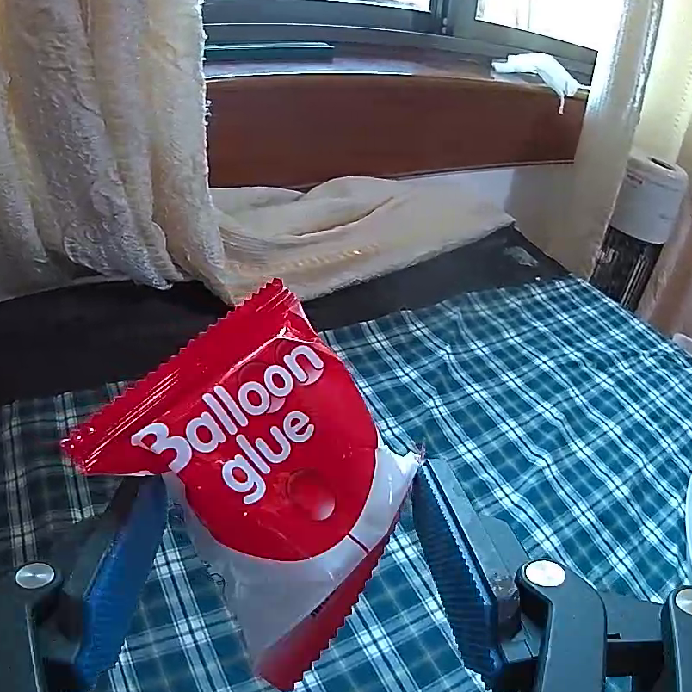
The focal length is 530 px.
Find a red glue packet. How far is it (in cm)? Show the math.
Position in the image: (254, 424)
Endpoints: (196, 548), (364, 403)
Size in pixels = √((364 − 196)² + (548 − 403)²) = 222 px
Actual size ≈ 4.9 cm
Depth = focal length × actual size ÷ size in pixels = 530 × 4.9 ÷ 222 = 11.7 cm
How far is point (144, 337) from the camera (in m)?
0.38
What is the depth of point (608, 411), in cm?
34.6
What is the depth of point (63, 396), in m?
0.33
